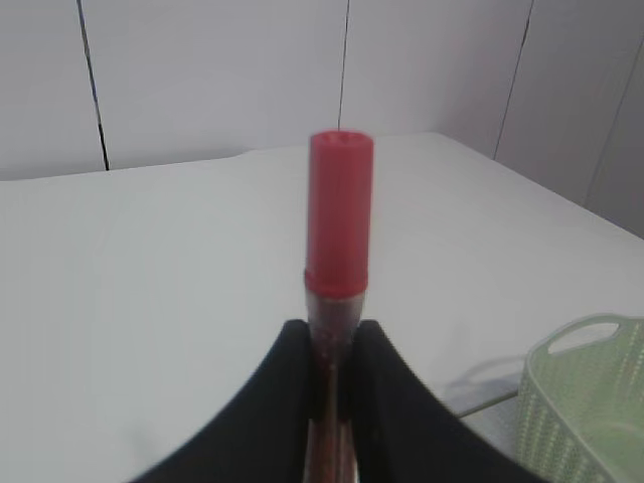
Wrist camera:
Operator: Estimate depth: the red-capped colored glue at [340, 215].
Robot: The red-capped colored glue at [340, 215] appears at a camera distance of 0.098 m.
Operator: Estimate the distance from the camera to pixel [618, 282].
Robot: By my estimate, pixel [618, 282] is 0.578 m from the camera.
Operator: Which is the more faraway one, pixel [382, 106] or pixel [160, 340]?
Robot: From the camera's viewpoint, the farther of pixel [382, 106] and pixel [160, 340] is pixel [382, 106].
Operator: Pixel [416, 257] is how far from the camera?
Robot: Pixel [416, 257] appears at a camera distance of 0.596 m.
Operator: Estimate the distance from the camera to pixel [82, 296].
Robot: In this image, the depth of pixel [82, 296] is roughly 0.494 m.
